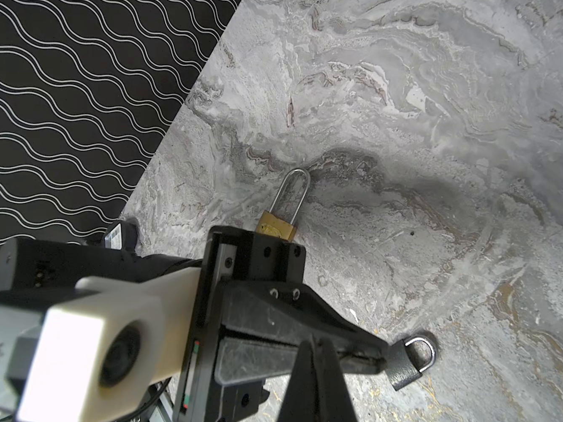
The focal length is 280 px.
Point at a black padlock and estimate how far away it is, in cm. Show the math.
Pixel: (402, 372)
Endpoints: (386, 372), (433, 345)
Size in the image = √((433 − 386)² + (372 − 345)²) = 54 px
Actual size ≈ 5.0 cm
Distance from the camera = focal length × actual size ÷ size in the image = 280 × 5.0 ÷ 54 = 25.9 cm
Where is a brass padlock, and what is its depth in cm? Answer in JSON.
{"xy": [272, 226], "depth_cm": 37.3}
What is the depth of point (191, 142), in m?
0.54
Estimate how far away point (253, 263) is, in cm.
17.6
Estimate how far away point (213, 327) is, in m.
0.15
